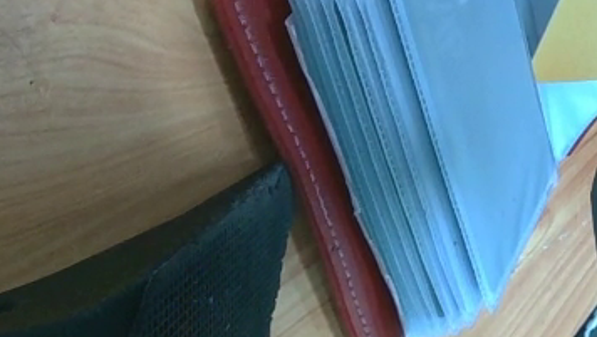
In terms of distance from the camera, by what margin does point (507, 257) exceed point (265, 250)?
4.1 cm
how far between point (369, 141) and point (436, 238)
3.0 cm
Q: distance between point (522, 42) and point (322, 279)?
7.9 cm
Give me the direct distance from point (344, 287) to point (507, 257).
4.7 cm
What is the depth value of point (522, 42)?
18.3 cm
I'd like the distance from the camera to point (436, 238).
16.4 cm
Give the depth of point (322, 279) relative to the camera.
17.0 cm
Report the depth value at point (344, 287).
16.6 cm
